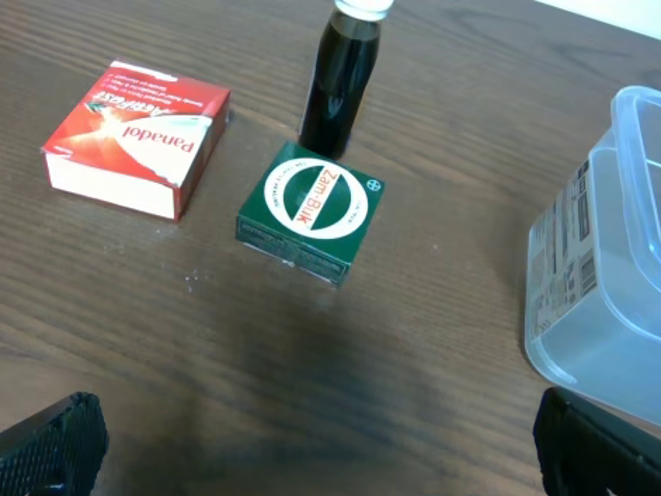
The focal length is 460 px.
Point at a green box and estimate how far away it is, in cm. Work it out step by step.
Pixel: (308, 211)
Opposite edges: (256, 187), (364, 235)
Apparent span = sqrt((364 - 256)**2 + (235 - 187)**2) = 118 px
True span ~ 6.2 cm
Distance = focal length * true span / apparent span = 460 * 6.2 / 118 = 24.2 cm
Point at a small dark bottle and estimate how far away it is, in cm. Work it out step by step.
Pixel: (348, 49)
Opposite edges: (316, 66), (367, 81)
Apparent span = sqrt((367 - 316)**2 + (81 - 66)**2) = 53 px
True span ~ 2.9 cm
Distance = focal length * true span / apparent span = 460 * 2.9 / 53 = 25.2 cm
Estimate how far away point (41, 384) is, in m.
0.19
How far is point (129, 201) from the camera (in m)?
0.24
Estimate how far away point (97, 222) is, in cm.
23.8
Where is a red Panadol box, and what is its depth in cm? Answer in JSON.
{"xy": [129, 146], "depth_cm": 23.4}
